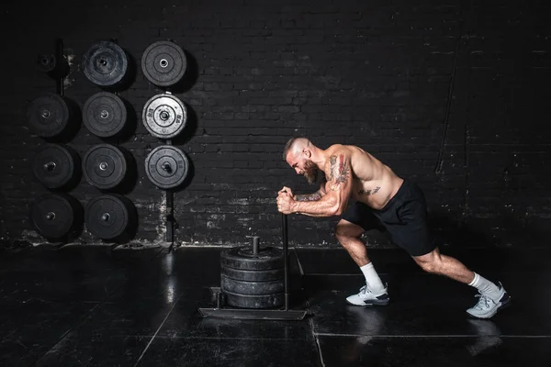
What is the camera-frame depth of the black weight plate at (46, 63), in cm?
424.6
